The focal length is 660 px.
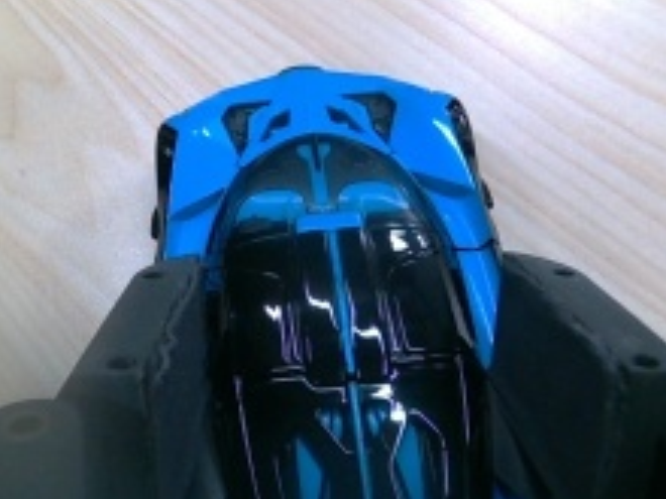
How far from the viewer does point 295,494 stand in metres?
0.079

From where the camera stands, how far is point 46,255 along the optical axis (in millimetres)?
152

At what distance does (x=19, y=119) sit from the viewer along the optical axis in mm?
178

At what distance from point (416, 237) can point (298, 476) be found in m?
0.038

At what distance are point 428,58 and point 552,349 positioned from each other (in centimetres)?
12.6

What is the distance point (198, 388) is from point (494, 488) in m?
0.039

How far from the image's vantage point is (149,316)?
0.251 feet

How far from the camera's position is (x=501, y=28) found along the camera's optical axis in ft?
0.634

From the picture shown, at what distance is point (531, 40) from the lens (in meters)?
0.190

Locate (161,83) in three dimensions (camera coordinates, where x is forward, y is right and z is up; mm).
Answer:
(185, -49, 47)

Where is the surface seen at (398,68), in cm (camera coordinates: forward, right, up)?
(18.5, 1.8, 5.0)

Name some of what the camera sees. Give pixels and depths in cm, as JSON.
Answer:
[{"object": "car", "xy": [331, 300], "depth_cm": 8.8}]

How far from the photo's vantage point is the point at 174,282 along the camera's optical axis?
0.276 feet

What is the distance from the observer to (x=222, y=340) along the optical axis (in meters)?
0.090

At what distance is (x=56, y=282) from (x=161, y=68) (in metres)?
0.074

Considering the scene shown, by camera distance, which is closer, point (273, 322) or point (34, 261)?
point (273, 322)

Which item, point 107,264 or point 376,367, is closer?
point 376,367

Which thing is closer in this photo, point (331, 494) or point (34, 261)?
point (331, 494)
